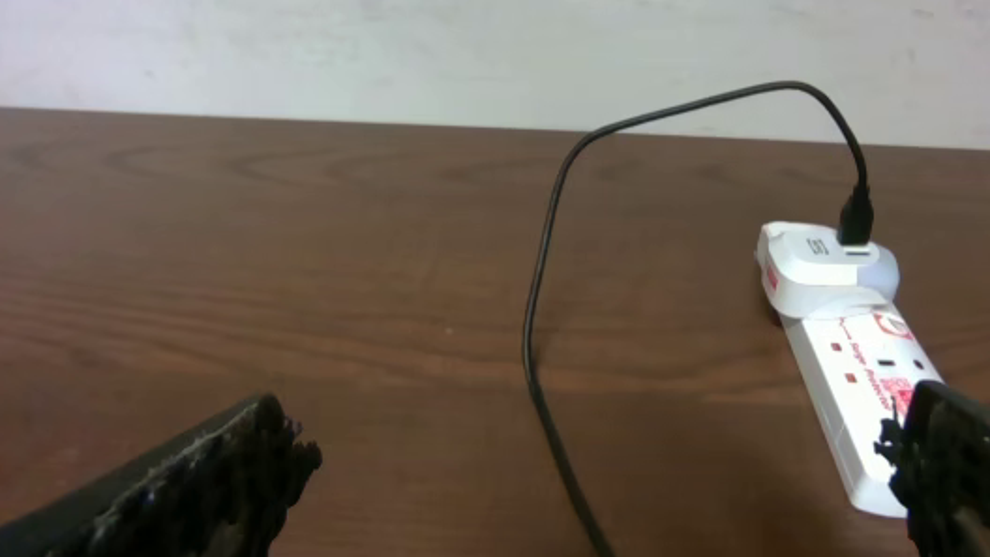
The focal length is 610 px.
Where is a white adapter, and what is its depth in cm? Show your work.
Position in the image: (827, 280)
Endpoints: (804, 382), (915, 337)
Span in the image = sqrt((915 - 804)^2 + (382 - 337)^2) = 120 px
True span ≈ 6.7 cm
Depth = focal length * true span / span in the image = 610 * 6.7 / 120 = 34.1 cm
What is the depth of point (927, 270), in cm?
42.6
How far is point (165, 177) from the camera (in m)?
0.521
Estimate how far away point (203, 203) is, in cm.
48.3
